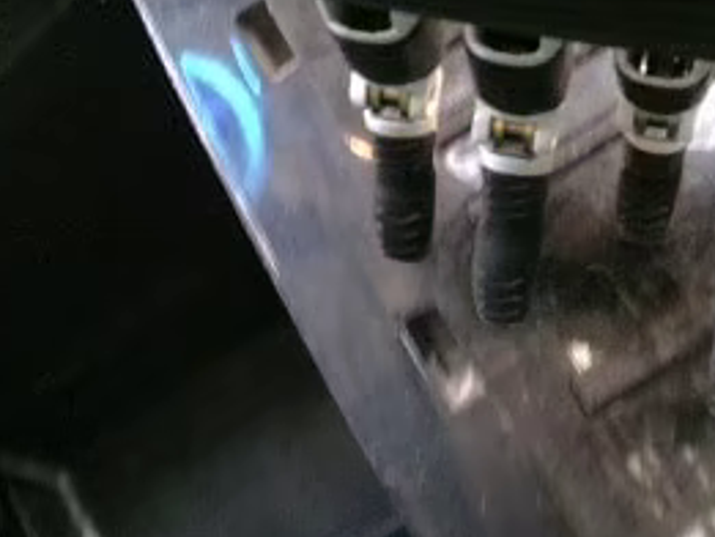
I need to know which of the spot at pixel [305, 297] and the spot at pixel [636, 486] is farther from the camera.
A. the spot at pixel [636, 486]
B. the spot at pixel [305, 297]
B
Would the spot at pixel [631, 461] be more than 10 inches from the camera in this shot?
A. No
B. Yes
A
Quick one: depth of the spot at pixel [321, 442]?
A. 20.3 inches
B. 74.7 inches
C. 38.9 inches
A
